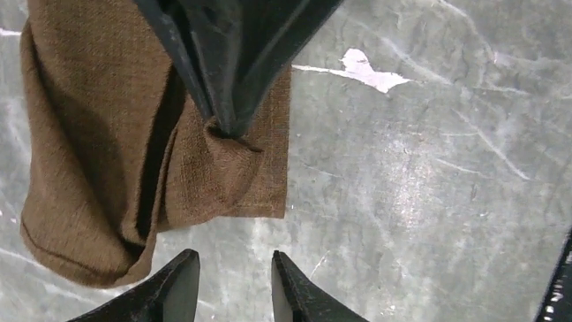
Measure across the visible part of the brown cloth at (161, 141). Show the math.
Physical size ≈ 12.4 cm
Edges: (32, 141), (287, 141)
Apparent size = 287 - 32 = 255 px
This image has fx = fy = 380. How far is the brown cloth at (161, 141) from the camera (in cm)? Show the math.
Distance = focal length · physical size / apparent size = 380 · 12.4 / 255 = 18.5 cm
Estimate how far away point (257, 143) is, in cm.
19.8
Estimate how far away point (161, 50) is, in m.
0.18
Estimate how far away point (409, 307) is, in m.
0.22
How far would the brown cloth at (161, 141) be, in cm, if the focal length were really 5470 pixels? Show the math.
Distance = focal length · physical size / apparent size = 5470 · 12.4 / 255 = 266.0 cm
